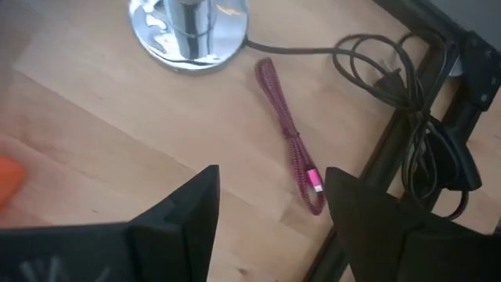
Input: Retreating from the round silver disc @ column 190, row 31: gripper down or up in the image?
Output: Down.
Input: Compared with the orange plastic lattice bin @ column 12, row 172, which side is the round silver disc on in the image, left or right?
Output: Right.
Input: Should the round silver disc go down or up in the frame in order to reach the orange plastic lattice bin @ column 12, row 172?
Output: Down.
